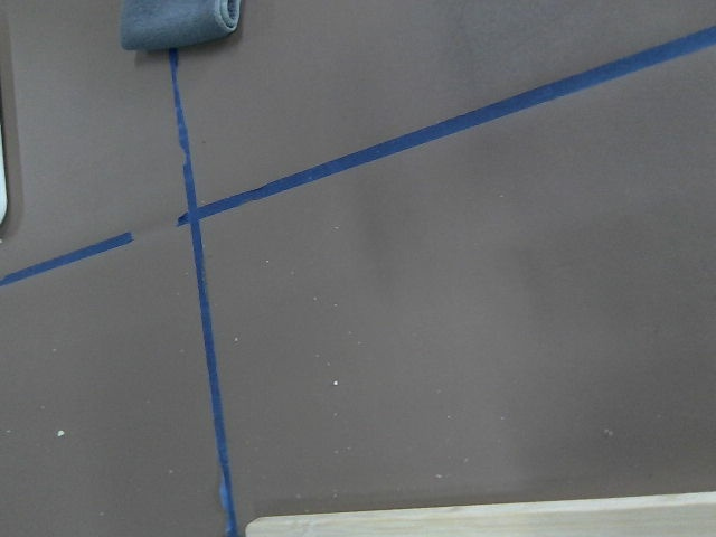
The spot at column 60, row 503 sits 480 millimetres from the camera.
The nearer to the camera, of the spot at column 71, row 351 and the spot at column 288, row 479, is the spot at column 288, row 479.
Between the spot at column 418, row 451 and the spot at column 60, row 355, the one closer to the camera is the spot at column 418, row 451.
Between the spot at column 275, row 515 and the spot at column 73, row 434, the lens is nearest to the spot at column 275, row 515.
The distance separating the spot at column 288, row 479 and the spot at column 73, row 434 is roughly 234 millimetres.
Taking depth into account, the spot at column 71, row 351 and the spot at column 60, row 503 are 142 millimetres apart.
From the spot at column 275, row 515 to the spot at column 60, row 355 it is 266 millimetres.
